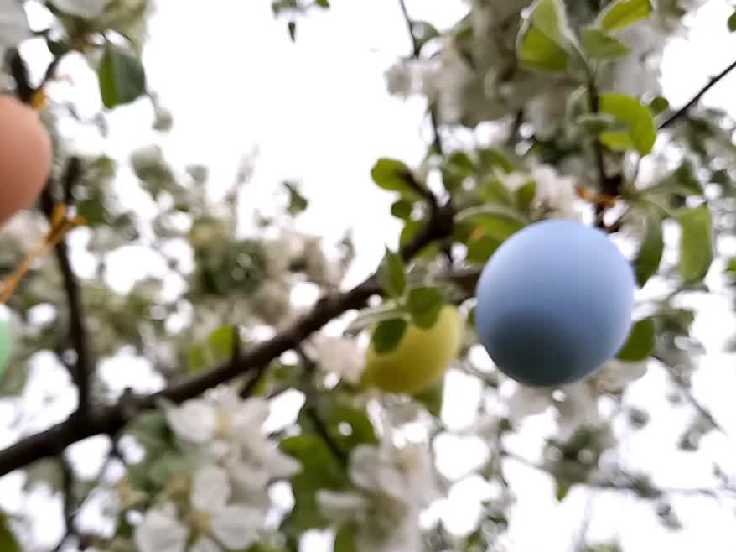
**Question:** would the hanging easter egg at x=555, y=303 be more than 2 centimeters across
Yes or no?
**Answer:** yes

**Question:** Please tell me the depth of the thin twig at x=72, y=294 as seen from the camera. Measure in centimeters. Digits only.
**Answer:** 38.5

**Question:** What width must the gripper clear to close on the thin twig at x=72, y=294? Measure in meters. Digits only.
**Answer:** 0.005

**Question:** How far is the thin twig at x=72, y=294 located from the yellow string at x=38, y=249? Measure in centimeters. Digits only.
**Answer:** 5.0

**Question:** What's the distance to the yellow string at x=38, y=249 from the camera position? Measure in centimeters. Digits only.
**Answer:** 33.7

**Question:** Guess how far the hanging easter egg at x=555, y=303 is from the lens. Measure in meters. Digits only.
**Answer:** 0.274

